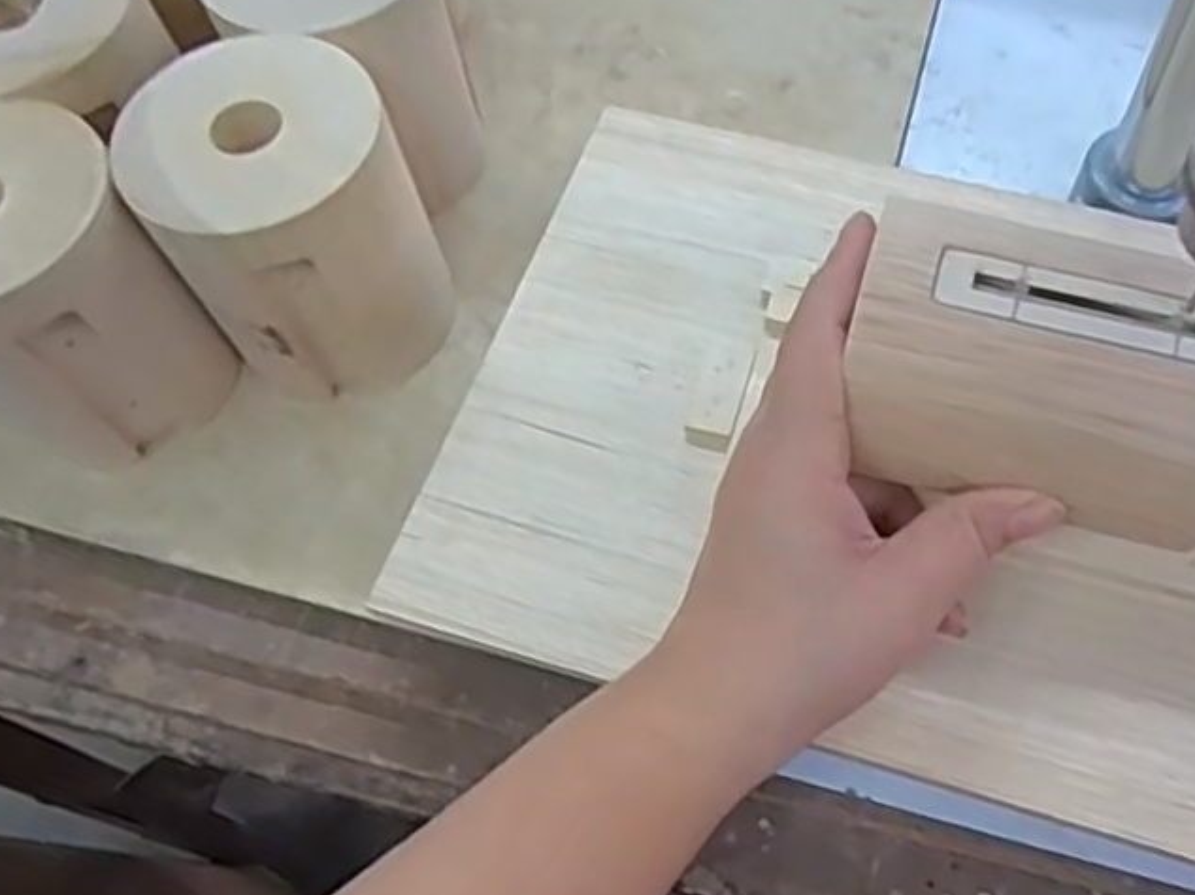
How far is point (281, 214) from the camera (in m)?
0.33
